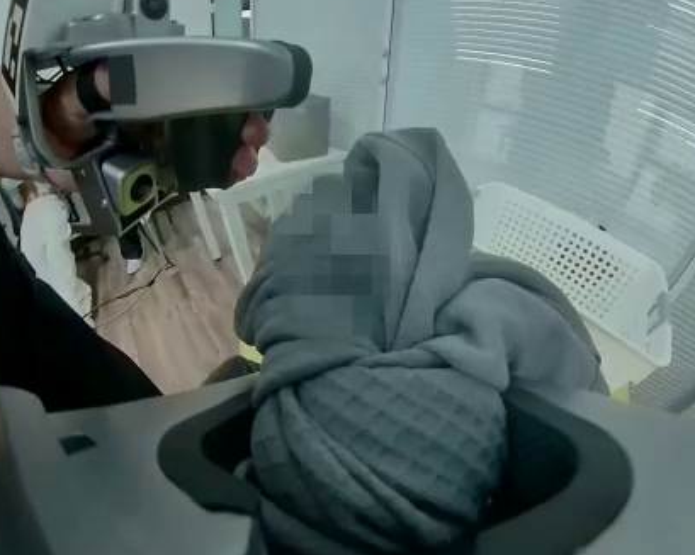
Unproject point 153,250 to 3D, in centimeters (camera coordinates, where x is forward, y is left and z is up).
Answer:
(174.8, 147.2, 16.5)

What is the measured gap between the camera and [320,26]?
797mm

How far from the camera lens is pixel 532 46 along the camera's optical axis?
386mm

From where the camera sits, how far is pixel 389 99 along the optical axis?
0.783m

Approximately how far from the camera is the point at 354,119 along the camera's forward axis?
940 millimetres

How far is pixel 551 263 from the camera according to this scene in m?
0.401

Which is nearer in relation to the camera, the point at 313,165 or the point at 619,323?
the point at 619,323

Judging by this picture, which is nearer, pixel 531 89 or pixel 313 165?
pixel 531 89

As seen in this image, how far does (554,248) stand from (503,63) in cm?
53.1

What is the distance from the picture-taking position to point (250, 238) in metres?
1.875

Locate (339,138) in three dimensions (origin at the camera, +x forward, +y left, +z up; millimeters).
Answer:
(1066, 52, 629)

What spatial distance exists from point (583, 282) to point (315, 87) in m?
1.262

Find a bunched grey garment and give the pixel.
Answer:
(400, 321)

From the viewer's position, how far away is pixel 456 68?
0.567 metres

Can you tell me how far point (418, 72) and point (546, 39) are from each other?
408mm

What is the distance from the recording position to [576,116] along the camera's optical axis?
0.404 meters

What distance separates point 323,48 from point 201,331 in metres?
1.471

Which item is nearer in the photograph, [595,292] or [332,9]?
[595,292]
